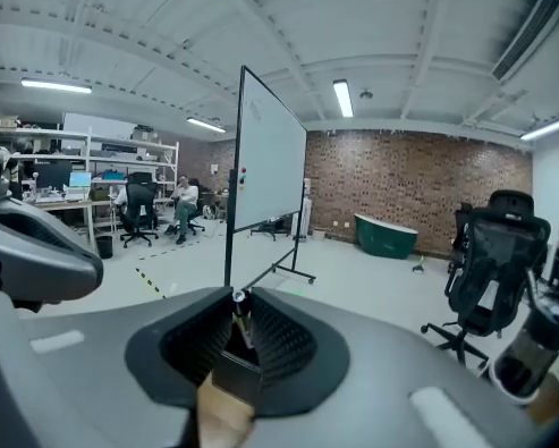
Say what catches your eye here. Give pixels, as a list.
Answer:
- thin dark pen [240,306]
- holder [236,371]

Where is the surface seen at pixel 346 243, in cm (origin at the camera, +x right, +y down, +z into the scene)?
(147.8, 43.6, 379.7)

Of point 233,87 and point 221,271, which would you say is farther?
point 233,87

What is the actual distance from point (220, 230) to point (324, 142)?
313.8cm

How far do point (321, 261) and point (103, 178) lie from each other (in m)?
4.182

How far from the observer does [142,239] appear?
2371mm

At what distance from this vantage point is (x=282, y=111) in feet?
3.748

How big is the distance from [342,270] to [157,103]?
192.55 inches

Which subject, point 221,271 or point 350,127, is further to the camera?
point 350,127

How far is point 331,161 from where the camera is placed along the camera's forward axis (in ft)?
12.193

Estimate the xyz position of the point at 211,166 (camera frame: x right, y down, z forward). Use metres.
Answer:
(-2.054, -1.765, 4.748)

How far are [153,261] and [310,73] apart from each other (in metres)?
3.638

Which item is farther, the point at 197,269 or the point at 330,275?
the point at 330,275

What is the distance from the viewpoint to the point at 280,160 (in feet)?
4.059

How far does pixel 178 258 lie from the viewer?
2135 millimetres

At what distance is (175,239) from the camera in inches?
106.93

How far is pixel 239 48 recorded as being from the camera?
5.003 feet

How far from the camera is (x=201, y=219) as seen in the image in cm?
432.6
